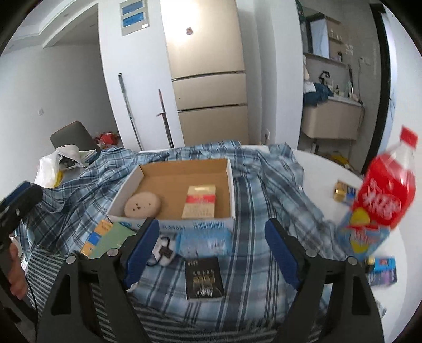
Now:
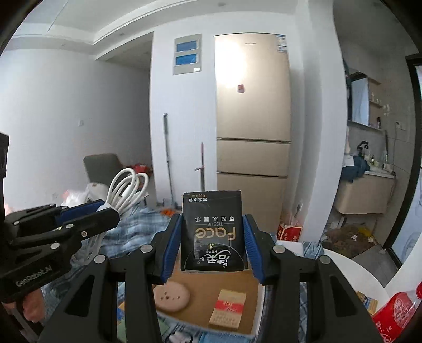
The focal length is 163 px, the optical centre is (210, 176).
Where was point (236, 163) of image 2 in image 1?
[195, 99]
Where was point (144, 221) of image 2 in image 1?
[112, 158]
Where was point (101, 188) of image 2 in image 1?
[71, 146]
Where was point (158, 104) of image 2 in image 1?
[112, 68]
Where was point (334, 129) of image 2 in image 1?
[290, 58]
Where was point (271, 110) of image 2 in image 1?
[221, 45]
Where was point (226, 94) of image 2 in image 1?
[175, 39]
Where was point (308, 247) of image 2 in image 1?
[274, 146]
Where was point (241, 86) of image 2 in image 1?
[189, 28]
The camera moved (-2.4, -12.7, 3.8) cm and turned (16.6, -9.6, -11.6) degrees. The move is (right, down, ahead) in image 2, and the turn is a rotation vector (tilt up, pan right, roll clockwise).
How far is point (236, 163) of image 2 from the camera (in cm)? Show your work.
Match in image 1: (195, 99)
Lens distortion: too large to triangulate
Depth by eye: about 114.2 cm
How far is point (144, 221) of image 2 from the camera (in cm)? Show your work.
Match in image 1: (112, 158)
Lens distortion: too large to triangulate
Depth by eye: about 51.5 cm
